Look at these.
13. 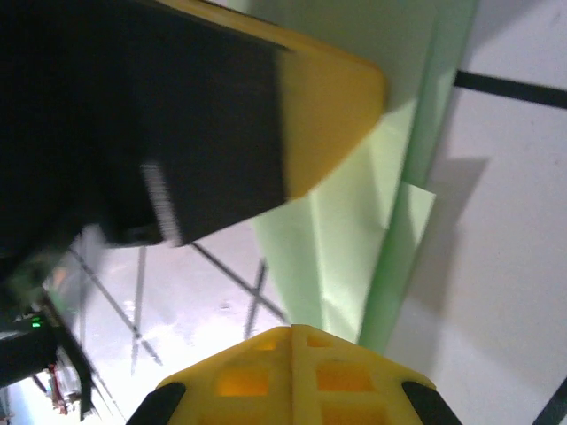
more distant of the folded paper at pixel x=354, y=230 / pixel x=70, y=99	folded paper at pixel x=354, y=230
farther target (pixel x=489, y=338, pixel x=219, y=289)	pixel x=219, y=289
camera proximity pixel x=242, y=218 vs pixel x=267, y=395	pixel x=267, y=395
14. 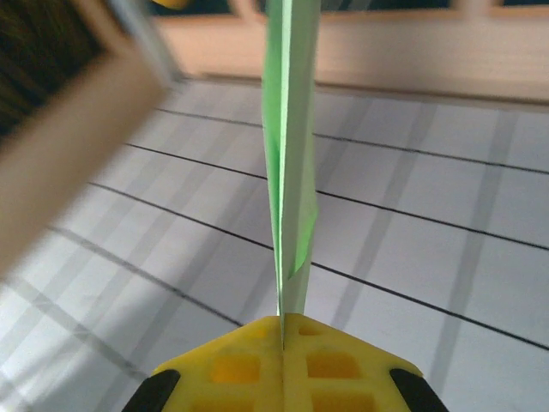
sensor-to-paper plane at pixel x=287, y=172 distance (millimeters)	80
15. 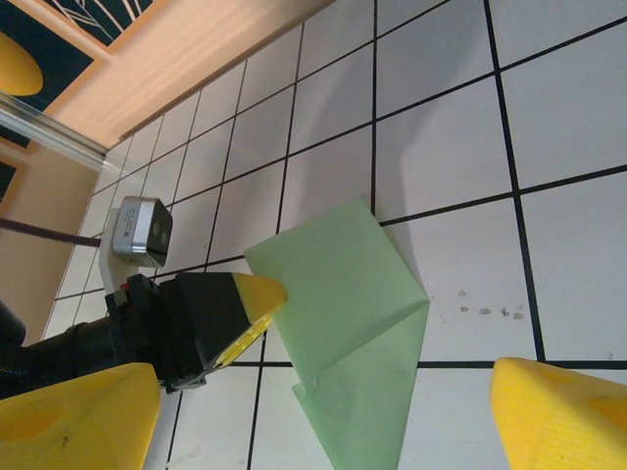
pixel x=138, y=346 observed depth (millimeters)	208
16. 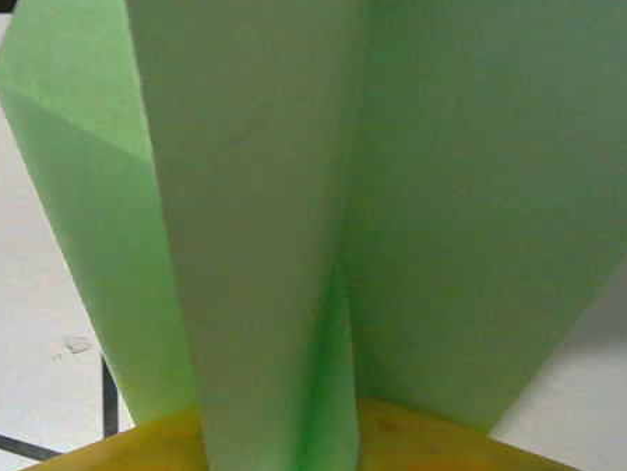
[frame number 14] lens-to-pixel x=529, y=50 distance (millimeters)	414
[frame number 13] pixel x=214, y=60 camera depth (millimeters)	67
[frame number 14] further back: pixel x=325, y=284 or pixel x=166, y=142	pixel x=166, y=142
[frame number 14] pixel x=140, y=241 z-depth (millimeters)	501
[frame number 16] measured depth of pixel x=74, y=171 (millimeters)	108
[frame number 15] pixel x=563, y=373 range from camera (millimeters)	79
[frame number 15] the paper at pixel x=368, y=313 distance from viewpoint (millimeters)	267
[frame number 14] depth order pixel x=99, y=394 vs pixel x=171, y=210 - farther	pixel x=171, y=210
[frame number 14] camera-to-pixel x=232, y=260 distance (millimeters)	437
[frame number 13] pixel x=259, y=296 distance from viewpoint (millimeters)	153
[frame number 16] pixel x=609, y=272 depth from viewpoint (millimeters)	87
